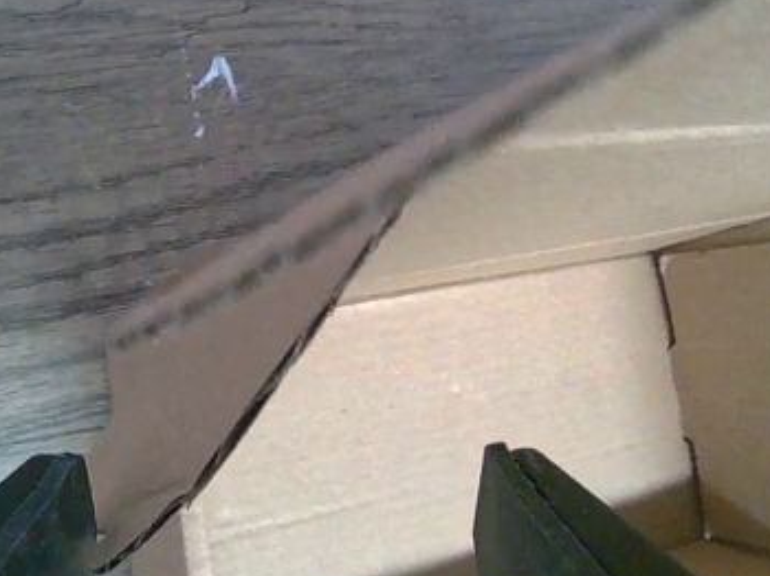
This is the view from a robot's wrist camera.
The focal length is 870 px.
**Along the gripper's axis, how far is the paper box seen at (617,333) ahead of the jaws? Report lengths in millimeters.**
About 151 mm.

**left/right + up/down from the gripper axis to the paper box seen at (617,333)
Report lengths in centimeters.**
The gripper should go 10.3 cm right and 8.1 cm down.

